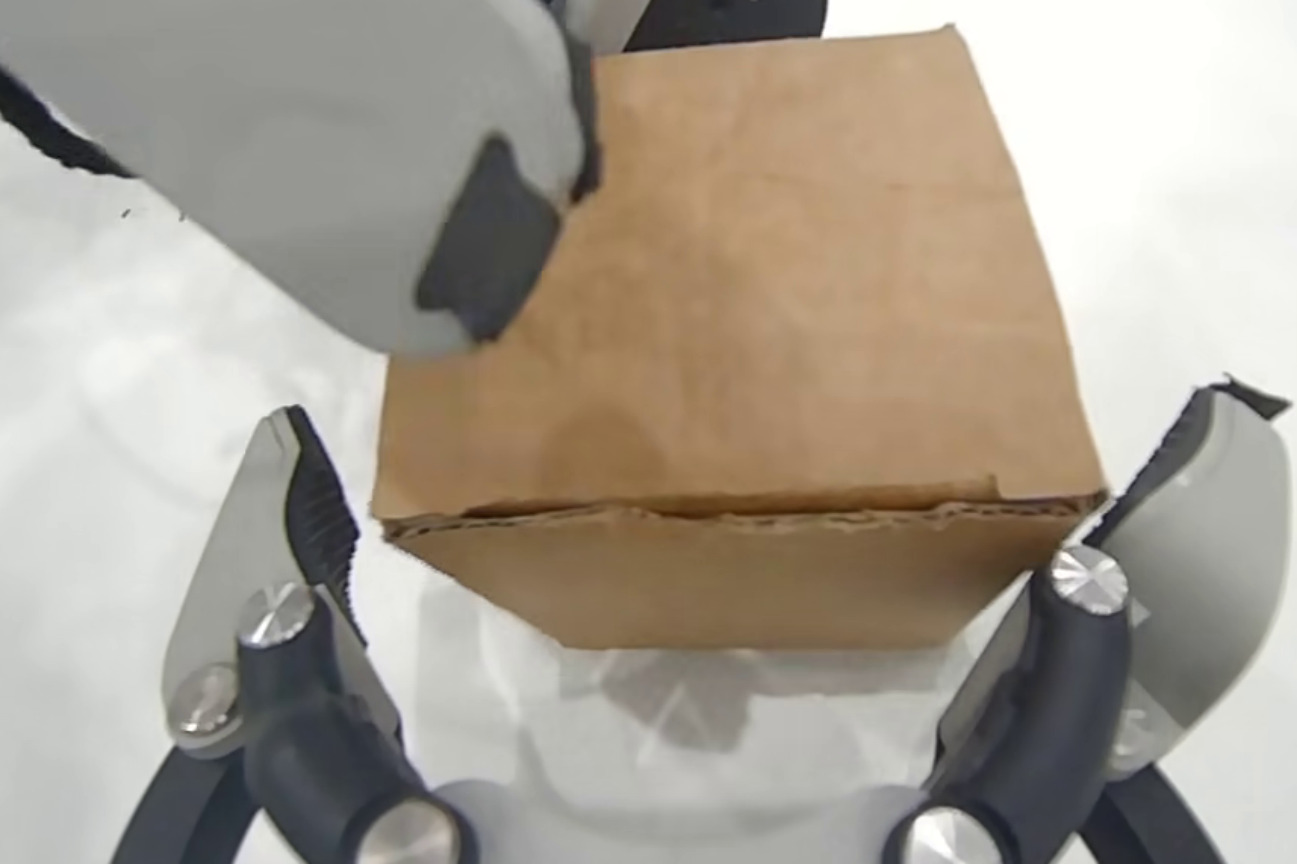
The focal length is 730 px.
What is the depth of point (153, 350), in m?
0.21
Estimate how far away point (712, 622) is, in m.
0.13
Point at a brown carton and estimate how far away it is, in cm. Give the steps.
Pixel: (778, 400)
Edge pixels: (387, 378), (1063, 328)
Size in the image = sqrt((1063 - 387)^2 + (378 - 328)^2) = 678 px
True size ≈ 8.0 cm
Depth = focal length * true size / size in the image = 730 * 8.0 / 678 = 8.6 cm
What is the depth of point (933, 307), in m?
0.08
